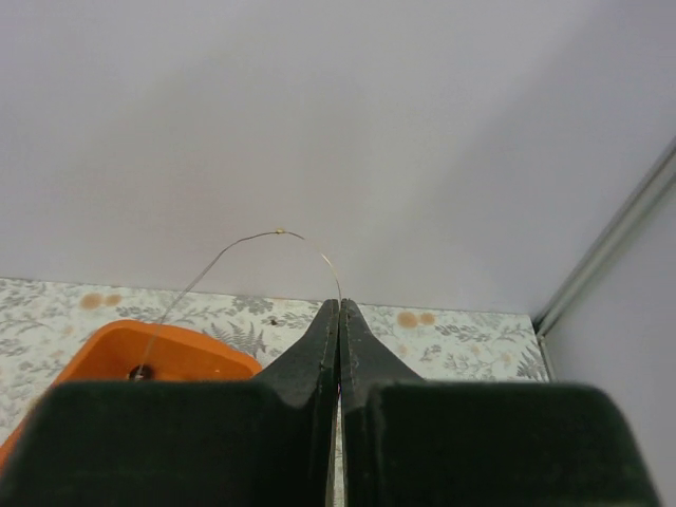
- the spot at pixel x=654, y=457 observed depth (meters): 0.549
- the spot at pixel x=87, y=27 z distance from camera (meters): 0.449
- distance from camera to the spot at pixel x=274, y=278 (meters): 0.776
